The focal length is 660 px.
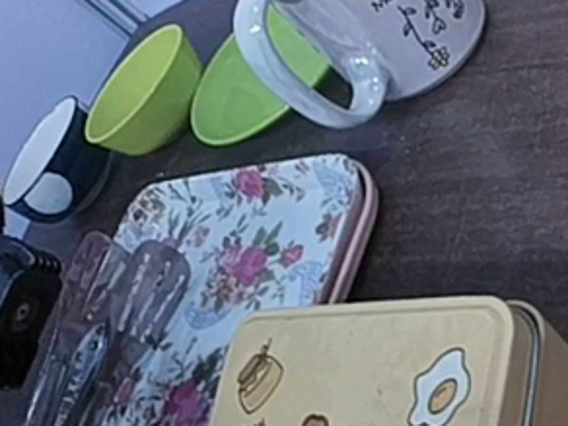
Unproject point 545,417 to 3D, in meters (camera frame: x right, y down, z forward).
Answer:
(0.070, 0.054, 0.161)

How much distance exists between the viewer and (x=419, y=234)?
0.29 metres

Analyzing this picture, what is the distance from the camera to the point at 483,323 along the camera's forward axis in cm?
16.2

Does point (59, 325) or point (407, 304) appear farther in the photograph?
point (59, 325)

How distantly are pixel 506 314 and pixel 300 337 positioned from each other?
2.98 inches

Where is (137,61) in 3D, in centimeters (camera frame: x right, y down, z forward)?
(-12.6, -13.0, 54.8)

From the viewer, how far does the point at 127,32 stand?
83.2cm

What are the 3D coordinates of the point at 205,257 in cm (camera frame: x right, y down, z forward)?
(-4.6, 2.6, 38.1)

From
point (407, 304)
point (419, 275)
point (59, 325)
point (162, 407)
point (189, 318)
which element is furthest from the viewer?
point (59, 325)

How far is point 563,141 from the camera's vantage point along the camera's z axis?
0.849 feet

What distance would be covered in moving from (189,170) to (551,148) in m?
0.27

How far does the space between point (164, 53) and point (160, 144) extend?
0.09 m

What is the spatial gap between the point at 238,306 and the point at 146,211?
0.483ft

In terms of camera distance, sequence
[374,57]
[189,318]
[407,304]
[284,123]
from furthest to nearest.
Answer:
1. [284,123]
2. [189,318]
3. [374,57]
4. [407,304]

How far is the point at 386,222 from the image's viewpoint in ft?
1.00

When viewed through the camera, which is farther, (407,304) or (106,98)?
(106,98)

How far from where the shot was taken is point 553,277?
0.750 feet

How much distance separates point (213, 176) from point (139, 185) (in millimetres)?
141

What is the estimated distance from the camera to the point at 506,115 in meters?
0.29

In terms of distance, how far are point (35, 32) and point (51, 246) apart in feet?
1.03

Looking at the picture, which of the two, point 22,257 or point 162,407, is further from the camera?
point 162,407

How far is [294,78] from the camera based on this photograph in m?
0.29

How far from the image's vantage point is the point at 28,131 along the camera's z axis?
2.443ft
